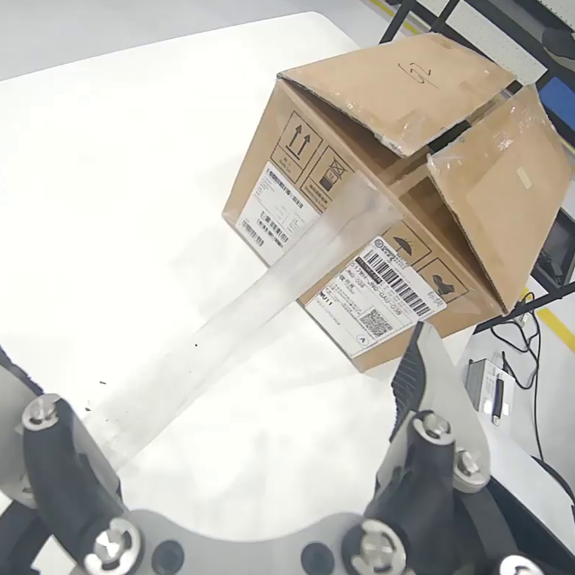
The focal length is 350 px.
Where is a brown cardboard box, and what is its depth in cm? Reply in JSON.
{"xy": [474, 167], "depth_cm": 26.1}
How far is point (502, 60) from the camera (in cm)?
232.4
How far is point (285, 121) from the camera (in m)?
0.27
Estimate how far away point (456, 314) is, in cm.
26.0
